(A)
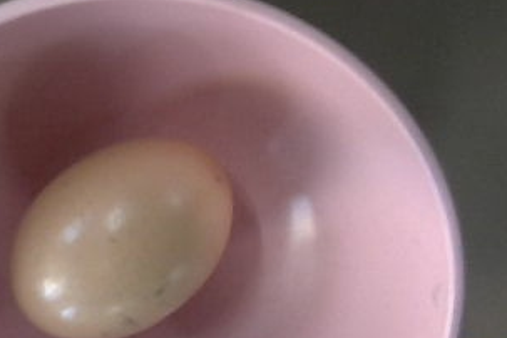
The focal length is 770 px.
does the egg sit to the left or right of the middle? left
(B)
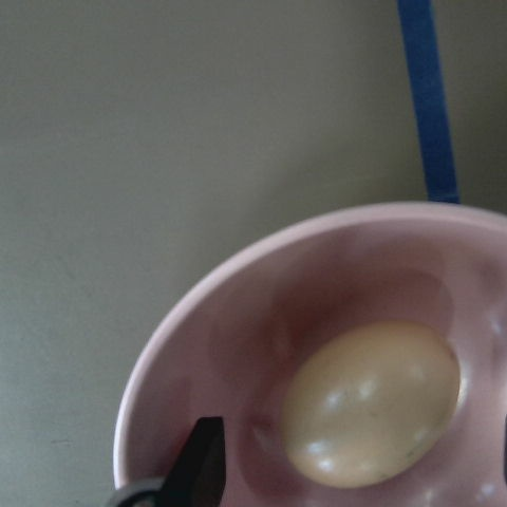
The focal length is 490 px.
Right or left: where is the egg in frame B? right
